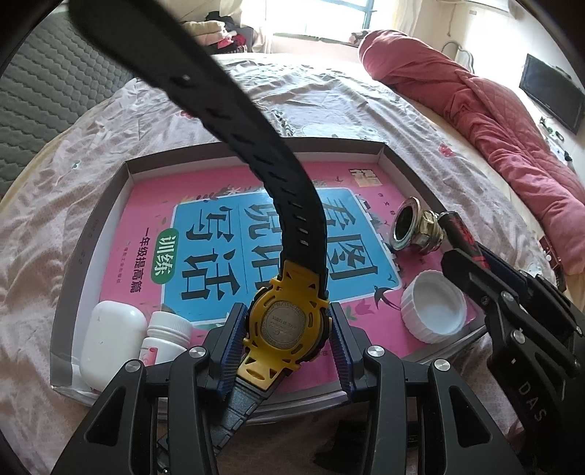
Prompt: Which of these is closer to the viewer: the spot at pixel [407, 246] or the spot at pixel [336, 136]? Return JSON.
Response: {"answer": "spot at pixel [407, 246]"}

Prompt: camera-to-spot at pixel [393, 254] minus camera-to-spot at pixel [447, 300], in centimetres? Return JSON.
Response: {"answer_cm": 4.1}

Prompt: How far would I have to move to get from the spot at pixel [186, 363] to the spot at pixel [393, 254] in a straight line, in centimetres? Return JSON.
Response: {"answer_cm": 16.1}

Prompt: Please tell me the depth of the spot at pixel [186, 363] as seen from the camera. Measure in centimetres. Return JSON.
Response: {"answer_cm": 6.8}

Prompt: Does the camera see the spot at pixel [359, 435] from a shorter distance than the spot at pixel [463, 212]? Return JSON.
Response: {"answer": true}

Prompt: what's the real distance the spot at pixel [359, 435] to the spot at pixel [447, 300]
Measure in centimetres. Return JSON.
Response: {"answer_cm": 10.6}

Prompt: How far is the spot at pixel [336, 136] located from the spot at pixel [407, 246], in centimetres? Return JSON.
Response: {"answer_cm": 23.3}

